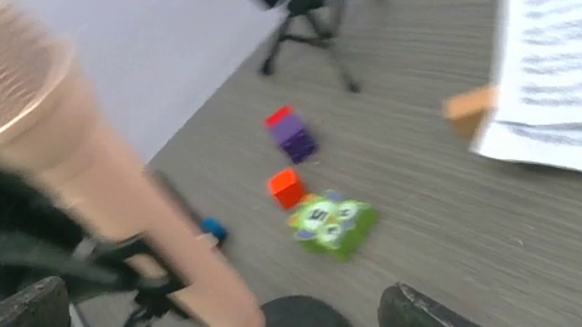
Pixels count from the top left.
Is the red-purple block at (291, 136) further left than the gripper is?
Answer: nope
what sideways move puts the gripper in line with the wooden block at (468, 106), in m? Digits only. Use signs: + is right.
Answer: +0.189
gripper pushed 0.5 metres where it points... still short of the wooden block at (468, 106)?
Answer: nope
